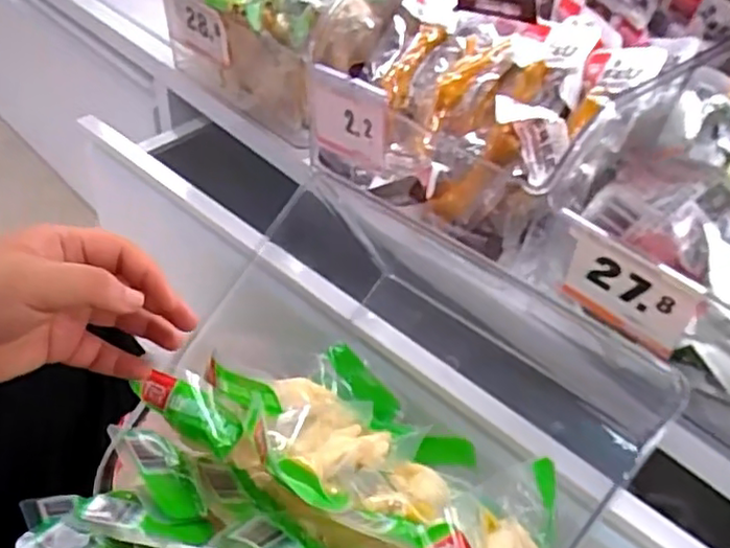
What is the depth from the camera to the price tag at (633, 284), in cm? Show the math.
Edge pixels: (570, 229), (700, 309)
Actual span parallel to the image plane ≈ 9.7 cm
Span in pixels = √((700 − 570)² + (309 − 229)²) = 153 px
Focal length ≈ 690 px
Distance = focal length × actual span / span in pixels = 690 × 9.7 / 153 = 43.7 cm
